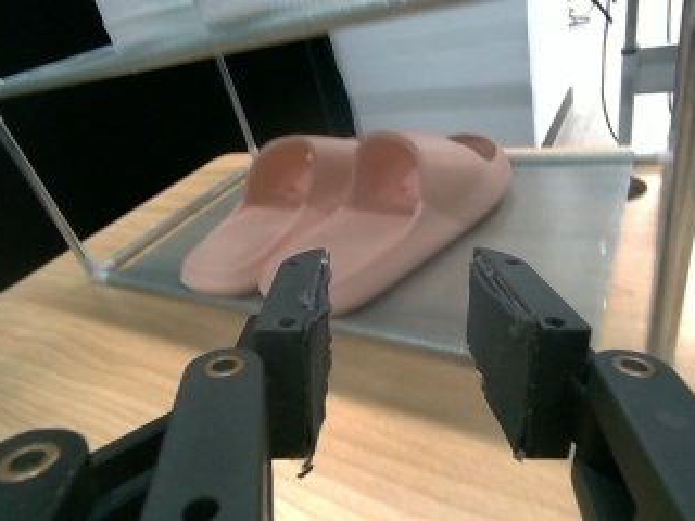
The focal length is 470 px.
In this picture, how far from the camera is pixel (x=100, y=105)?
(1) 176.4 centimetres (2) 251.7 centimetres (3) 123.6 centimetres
(3) 123.6 centimetres
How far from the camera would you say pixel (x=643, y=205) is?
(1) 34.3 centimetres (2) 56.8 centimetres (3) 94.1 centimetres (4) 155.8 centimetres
(1) 34.3 centimetres
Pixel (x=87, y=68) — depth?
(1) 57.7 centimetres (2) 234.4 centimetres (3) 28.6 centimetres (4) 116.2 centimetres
(3) 28.6 centimetres
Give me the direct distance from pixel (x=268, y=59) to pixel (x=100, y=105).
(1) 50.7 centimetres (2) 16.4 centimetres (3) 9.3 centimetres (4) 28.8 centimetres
(1) 50.7 centimetres
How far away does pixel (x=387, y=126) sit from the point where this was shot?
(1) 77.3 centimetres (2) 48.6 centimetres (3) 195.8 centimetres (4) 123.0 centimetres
(3) 195.8 centimetres
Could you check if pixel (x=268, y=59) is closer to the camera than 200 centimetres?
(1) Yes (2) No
(1) Yes
